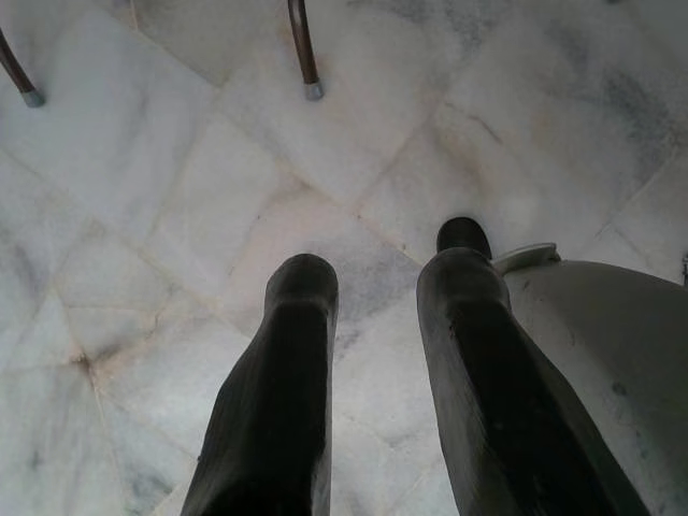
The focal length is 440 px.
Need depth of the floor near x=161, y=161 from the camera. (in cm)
The distance between the lens and the floor near x=161, y=161 is 62.7 cm.
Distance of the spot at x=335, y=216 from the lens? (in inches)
Relative to the camera, the spot at x=335, y=216 sits at a depth of 23.6 in.
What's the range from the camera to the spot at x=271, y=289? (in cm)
The spot at x=271, y=289 sits 9.0 cm from the camera.
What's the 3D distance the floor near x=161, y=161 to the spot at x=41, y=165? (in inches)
From the floor near x=161, y=161 to the spot at x=41, y=165 it is 7.7 in.
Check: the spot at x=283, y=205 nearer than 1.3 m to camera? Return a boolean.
true
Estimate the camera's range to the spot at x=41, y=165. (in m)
The spot at x=41, y=165 appears at a camera distance of 0.659 m.
